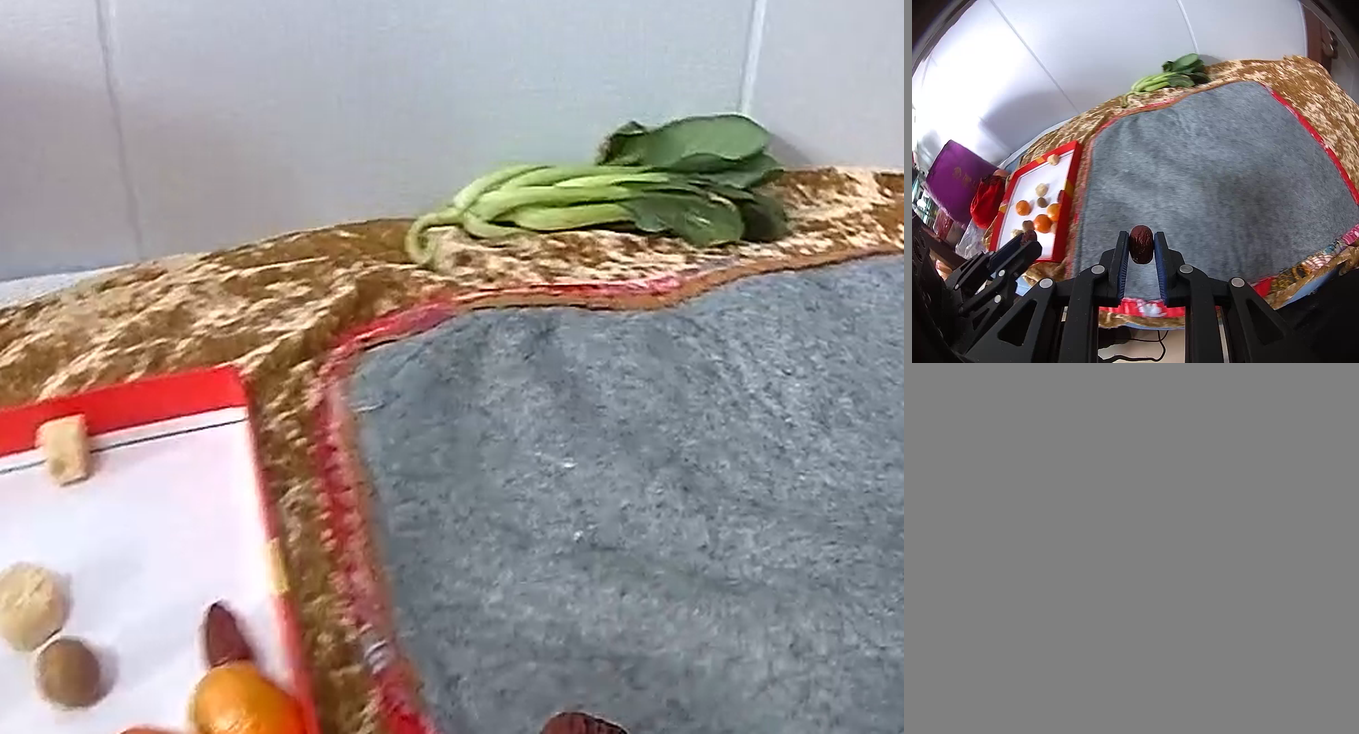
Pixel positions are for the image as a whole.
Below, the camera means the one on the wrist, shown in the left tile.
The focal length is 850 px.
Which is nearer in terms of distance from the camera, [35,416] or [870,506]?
[870,506]

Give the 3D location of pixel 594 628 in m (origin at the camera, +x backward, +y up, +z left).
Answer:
(-0.256, -0.083, -0.045)

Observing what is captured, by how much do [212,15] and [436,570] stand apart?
13.28 inches

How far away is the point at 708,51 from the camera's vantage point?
1.643 feet

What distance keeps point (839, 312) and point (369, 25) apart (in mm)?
301

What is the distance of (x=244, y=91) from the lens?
18.22 inches

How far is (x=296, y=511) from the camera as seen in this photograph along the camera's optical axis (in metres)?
0.304

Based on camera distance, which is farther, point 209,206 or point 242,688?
point 209,206

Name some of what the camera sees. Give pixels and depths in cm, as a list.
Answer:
- grey mat (815, 538): 28.1 cm

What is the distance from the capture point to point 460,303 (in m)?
0.401

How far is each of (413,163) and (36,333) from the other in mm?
239

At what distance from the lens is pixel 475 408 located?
1.160ft

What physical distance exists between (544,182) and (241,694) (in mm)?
370

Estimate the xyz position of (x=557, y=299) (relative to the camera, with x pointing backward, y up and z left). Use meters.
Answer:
(-0.408, 0.033, -0.050)

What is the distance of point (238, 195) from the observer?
0.495 m

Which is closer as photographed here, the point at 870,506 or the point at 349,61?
the point at 870,506

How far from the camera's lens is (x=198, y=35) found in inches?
17.26

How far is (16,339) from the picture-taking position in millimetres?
422
